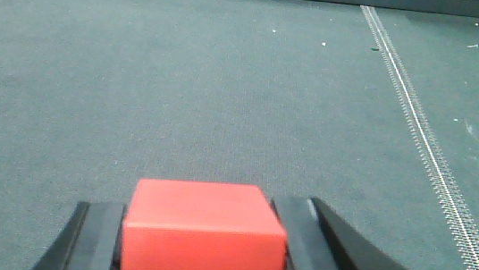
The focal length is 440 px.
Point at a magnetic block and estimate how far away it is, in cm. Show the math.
Pixel: (204, 244)
Edge pixels: (121, 258), (283, 263)
Span in the image = sqrt((283 - 121)^2 + (263 - 258)^2) = 162 px
True span: about 3.3 cm
Depth = focal length * true span / span in the image = 440 * 3.3 / 162 = 9.0 cm
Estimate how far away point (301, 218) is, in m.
0.100
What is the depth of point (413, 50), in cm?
77.6
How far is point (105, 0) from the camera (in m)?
0.901
